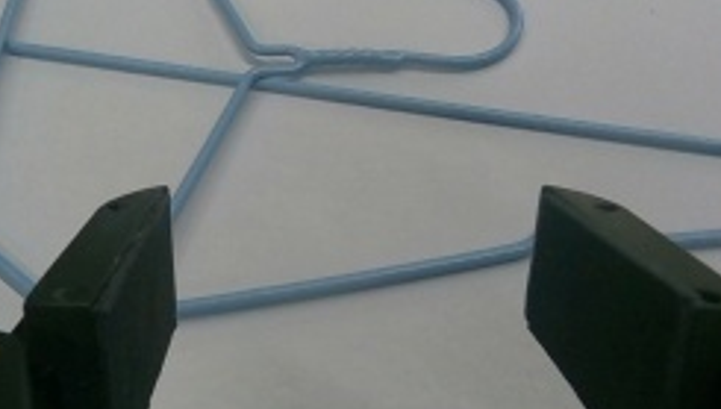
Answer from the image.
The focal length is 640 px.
From the lens, pixel (204, 342) is about 7.1 in away.
As the crow flies, pixel (204, 342) to pixel (92, 304) is 4.7 in.
Pixel (357, 33) lies at roughly 9.6 in from the camera.
Of the two, pixel (278, 163) and pixel (92, 304), the farther is pixel (278, 163).
